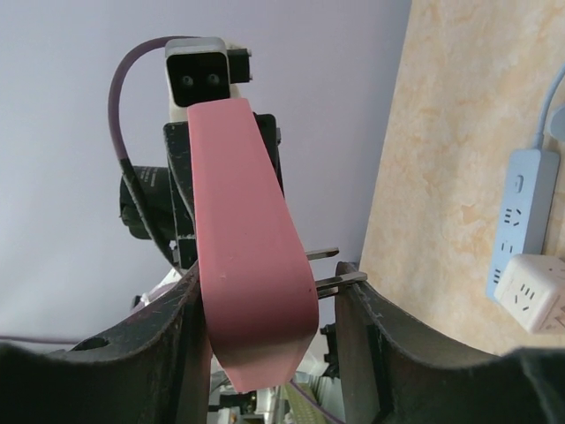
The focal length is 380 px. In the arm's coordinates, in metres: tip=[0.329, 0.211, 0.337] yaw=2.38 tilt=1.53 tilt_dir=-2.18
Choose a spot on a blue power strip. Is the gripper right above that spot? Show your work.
Blue power strip: at (521, 208)
Going straight down, the gripper lands: right of the picture
Gap right in the picture ≈ -0.138 m
Gap up in the picture ≈ 0.157 m
Picture right, in the arm's axes = (cos(yaw), sin(yaw)) = (cos(2.38), sin(2.38)) = (-0.724, 0.690)
Picture up, in the arm's axes = (-sin(yaw), cos(yaw)) = (-0.690, -0.724)
Move = gap right × picture right + gap up × picture up = -0.138 × (-0.724, 0.690) + 0.157 × (-0.690, -0.724) = (-0.008, -0.209) m
Target = tip + move = (0.329, 0.211) + (-0.008, -0.209) = (0.321, 0.002) m
Distance to move = √((-0.008)² + (-0.209)²) = 0.209 m
Lined up (within 0.02 m)? 0.209 ≥ 0.02, so no
